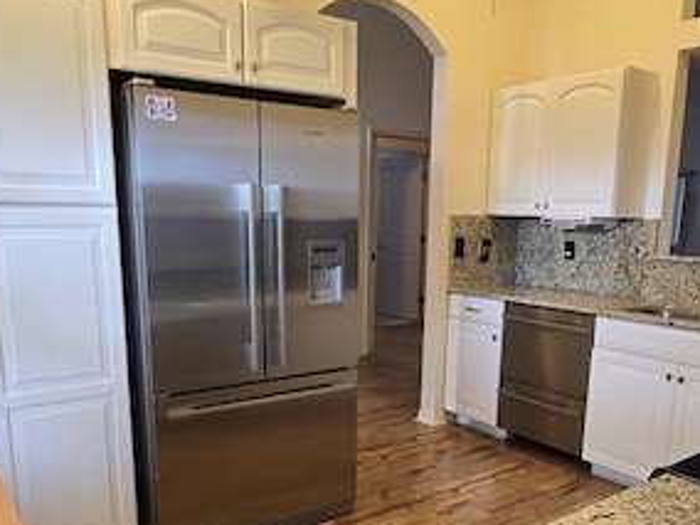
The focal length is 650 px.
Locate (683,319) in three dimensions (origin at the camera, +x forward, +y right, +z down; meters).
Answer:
(3.20, 1.67, 0.30)

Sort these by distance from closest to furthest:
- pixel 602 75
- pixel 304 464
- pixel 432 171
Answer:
pixel 304 464
pixel 602 75
pixel 432 171

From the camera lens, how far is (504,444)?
153 inches

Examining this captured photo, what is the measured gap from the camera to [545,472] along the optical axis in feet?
11.4

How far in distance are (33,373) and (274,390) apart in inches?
36.1

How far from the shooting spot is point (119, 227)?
8.04 ft

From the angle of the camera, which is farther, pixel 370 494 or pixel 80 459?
pixel 370 494

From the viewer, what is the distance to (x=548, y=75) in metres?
4.26

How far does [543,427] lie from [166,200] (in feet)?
8.05

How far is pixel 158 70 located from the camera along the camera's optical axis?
8.09 ft

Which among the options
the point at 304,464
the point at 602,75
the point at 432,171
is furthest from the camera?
the point at 432,171

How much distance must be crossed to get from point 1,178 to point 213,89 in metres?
0.87

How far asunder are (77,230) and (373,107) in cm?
457

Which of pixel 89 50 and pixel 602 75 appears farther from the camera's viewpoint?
pixel 602 75

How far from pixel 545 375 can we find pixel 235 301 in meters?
1.96

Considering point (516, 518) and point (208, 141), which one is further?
point (516, 518)

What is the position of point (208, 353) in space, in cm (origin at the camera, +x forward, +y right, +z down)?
(250, -55, 37)

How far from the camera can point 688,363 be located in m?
2.94

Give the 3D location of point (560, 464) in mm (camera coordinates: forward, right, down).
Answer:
(3571, 1213, 1179)

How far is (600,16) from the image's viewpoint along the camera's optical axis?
12.9 feet

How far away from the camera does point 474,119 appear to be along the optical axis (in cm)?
422

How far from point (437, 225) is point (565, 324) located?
42.7 inches

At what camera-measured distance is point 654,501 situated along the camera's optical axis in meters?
1.07
